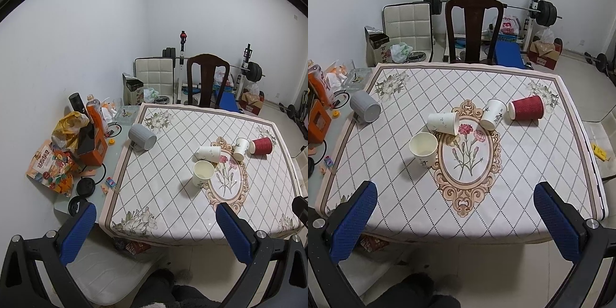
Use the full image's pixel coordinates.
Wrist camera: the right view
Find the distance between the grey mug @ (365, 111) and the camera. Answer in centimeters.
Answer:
From where the picture was taken, the grey mug @ (365, 111) is about 57.4 centimeters away.
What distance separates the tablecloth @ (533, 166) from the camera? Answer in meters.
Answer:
Seen from the camera, the tablecloth @ (533, 166) lies at a depth of 0.537 meters.
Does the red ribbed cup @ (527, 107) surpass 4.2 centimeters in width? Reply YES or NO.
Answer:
YES
